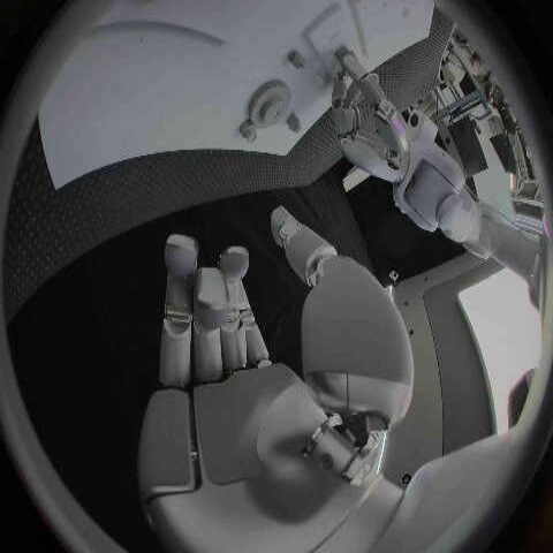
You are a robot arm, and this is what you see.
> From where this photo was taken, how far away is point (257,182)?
Roughly 371 mm
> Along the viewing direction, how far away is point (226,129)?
Roughly 161 mm
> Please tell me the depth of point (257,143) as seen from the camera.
Roughly 227 mm
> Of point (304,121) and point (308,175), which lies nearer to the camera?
Point (304,121)
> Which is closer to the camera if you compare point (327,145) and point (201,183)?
Point (201,183)
